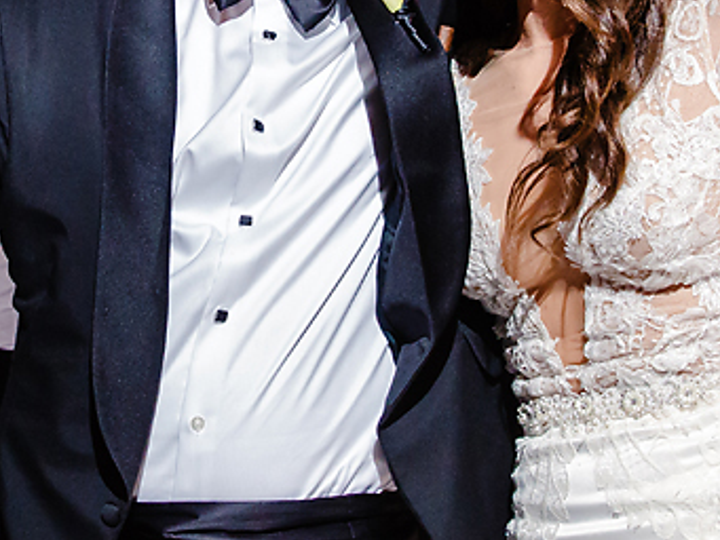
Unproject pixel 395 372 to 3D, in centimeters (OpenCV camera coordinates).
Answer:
(4, 12, 165)

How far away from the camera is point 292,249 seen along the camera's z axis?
5.44 feet

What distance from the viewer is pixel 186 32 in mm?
1714

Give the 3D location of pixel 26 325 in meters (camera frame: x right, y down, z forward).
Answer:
(-0.38, 0.06, 1.56)

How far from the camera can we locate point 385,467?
170cm

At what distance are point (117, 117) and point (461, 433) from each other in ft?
1.81

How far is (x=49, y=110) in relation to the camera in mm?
1535

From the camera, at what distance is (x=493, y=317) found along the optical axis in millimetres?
1824

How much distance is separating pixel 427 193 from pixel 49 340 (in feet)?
1.55

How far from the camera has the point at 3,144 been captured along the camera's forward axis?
1.55 meters

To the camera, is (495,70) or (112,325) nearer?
(112,325)

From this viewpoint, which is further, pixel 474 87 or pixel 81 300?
pixel 474 87

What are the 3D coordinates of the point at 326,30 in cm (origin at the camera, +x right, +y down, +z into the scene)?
(-4, -31, 177)

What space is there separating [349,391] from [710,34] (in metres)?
0.59

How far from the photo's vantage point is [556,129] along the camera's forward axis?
1.67 m

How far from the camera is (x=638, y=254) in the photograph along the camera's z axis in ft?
5.19

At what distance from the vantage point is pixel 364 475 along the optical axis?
169 centimetres

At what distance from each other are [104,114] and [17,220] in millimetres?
152

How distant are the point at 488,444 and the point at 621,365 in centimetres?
24

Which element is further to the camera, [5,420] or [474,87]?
[474,87]

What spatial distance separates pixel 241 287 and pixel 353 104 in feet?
0.94
